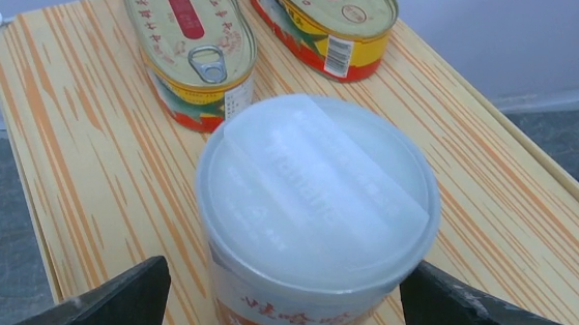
Question: Quick one: lateral offset from the jaws to the oval gold can seen at (197, 41)? Say it as you would aloud.
Answer: left two inches

Question: does the white-lidded can seen at (317, 196) fall within 5 inches of gripper tips
Answer: yes

Question: What distance lies between the red label seen at (179, 0) and the tips of the gripper? Say it as you would aloud.
Answer: eight inches

Question: What's the camera's distance to the oval gold can seen at (197, 41)? Say it as you would aloud.
Answer: ten inches

